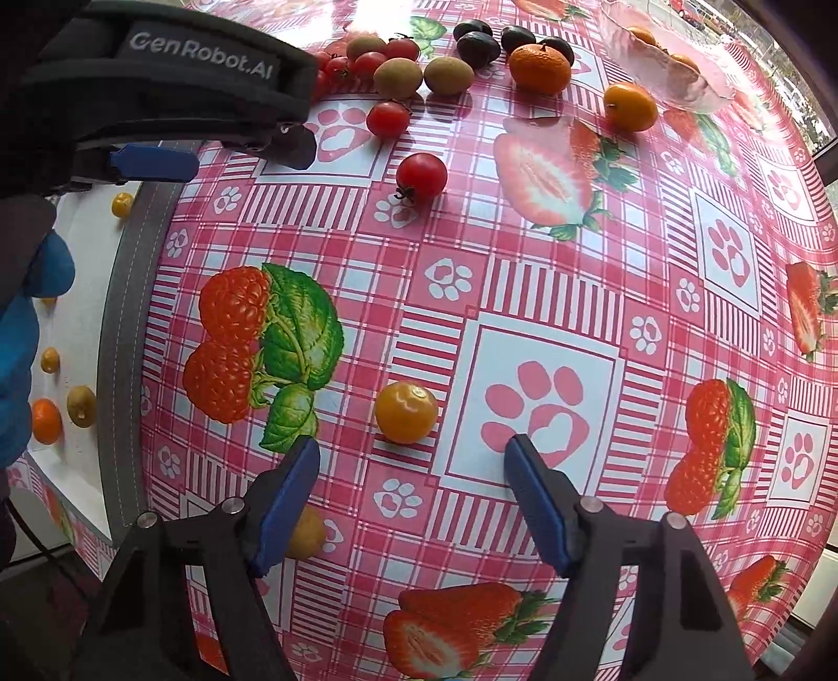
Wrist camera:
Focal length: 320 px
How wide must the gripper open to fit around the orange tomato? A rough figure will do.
~2cm
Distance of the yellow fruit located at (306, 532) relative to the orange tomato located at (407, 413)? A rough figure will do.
~7cm
